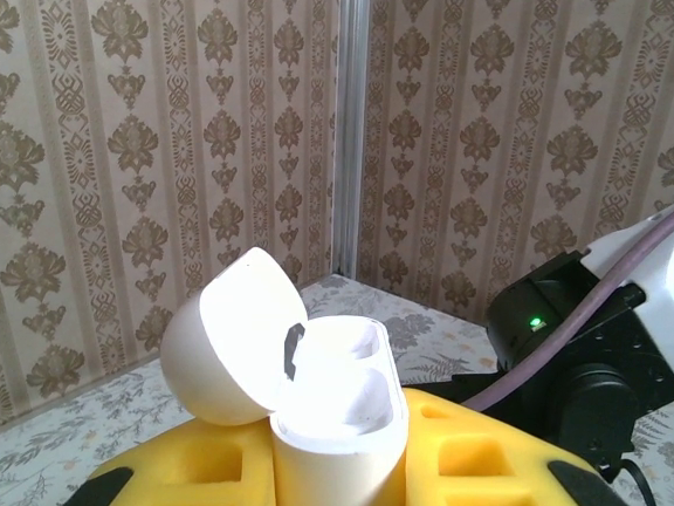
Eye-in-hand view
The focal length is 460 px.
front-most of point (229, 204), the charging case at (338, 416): The charging case at (338, 416).
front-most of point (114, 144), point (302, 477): Point (302, 477).
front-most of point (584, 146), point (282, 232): Point (584, 146).
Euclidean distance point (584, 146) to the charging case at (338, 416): 70.3 cm.
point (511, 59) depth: 68.3 cm.
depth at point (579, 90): 63.8 cm.
